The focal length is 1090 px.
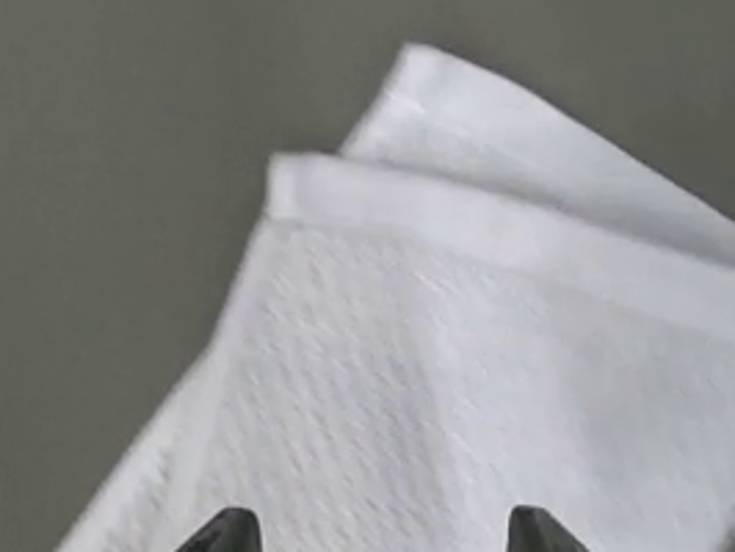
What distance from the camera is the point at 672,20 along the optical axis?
0.774 feet

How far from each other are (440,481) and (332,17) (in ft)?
0.345

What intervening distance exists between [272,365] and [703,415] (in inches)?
3.72

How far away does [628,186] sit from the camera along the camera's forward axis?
0.234 meters

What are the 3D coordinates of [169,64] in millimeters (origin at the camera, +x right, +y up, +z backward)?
(-44, 47, -250)

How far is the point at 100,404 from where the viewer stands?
24.7 cm

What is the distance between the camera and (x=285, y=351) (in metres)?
0.241

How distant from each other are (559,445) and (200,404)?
8.0 cm

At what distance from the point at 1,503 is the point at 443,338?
0.109m

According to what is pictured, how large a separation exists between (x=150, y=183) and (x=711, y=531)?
0.146 metres

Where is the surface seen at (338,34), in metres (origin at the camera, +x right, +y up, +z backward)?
(-0.006, 0.053, -0.246)

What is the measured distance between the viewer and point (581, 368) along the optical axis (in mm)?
232

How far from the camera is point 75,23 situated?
25.4 centimetres

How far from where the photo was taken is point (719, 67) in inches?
9.20

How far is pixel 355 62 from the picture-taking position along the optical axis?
0.245 metres

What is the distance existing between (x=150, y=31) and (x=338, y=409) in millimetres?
95

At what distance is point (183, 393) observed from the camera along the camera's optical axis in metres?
0.244

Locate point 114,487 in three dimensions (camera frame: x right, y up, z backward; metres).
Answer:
(-0.057, -0.048, -0.245)
